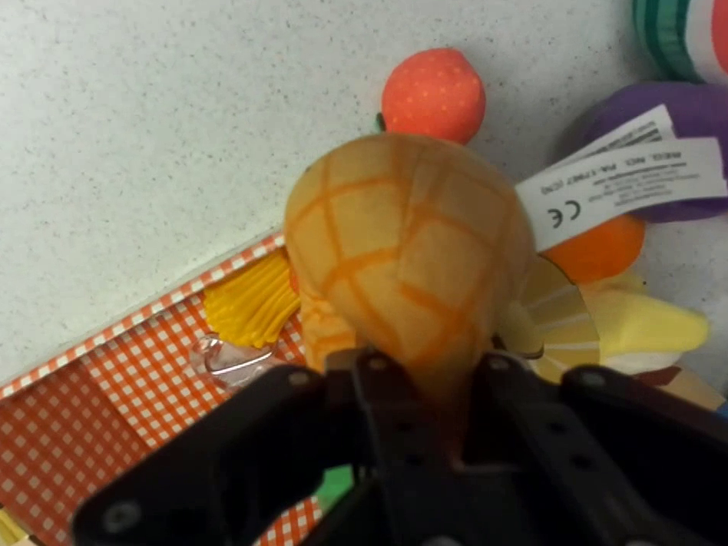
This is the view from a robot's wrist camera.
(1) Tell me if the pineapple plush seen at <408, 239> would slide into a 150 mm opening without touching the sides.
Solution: Yes
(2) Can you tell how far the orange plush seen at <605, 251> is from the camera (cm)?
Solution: 30.6 cm
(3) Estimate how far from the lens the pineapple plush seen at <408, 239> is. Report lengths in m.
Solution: 0.135 m
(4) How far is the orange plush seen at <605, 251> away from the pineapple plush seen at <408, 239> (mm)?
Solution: 221 mm
